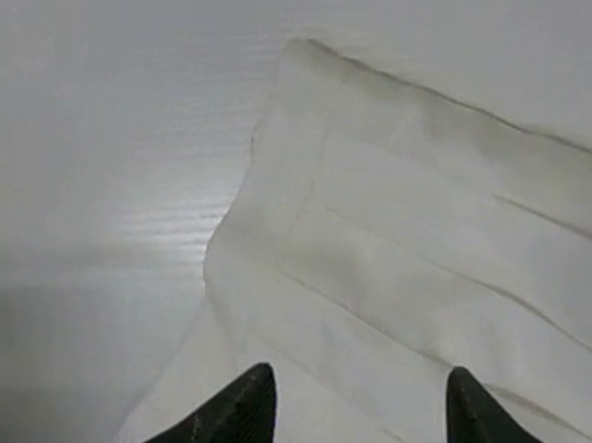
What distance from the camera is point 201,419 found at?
0.11 metres

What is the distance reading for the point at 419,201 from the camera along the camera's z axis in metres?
0.34

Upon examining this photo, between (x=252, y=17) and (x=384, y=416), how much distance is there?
20.1 centimetres

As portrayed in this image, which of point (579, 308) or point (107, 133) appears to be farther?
point (107, 133)

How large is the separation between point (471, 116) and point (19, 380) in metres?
0.28

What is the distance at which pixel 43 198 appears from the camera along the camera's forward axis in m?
0.41

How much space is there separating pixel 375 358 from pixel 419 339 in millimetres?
24

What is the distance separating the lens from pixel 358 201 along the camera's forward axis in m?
0.35

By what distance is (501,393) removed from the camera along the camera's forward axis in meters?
0.33

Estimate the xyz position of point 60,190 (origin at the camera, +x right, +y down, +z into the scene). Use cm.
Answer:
(-12.1, -1.5, 40.2)

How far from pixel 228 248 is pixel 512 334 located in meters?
0.14

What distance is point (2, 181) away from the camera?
41.5cm

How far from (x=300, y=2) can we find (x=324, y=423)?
202 millimetres

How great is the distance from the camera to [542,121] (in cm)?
31.8

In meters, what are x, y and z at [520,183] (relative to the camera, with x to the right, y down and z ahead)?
(0.100, -0.017, 0.321)

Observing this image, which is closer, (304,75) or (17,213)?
(304,75)

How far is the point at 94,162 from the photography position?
1.296ft

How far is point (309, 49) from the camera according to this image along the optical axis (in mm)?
353

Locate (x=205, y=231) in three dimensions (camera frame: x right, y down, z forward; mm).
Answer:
(-44, 6, 374)

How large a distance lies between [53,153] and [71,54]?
0.05 metres

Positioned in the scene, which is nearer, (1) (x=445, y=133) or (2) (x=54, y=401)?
(1) (x=445, y=133)
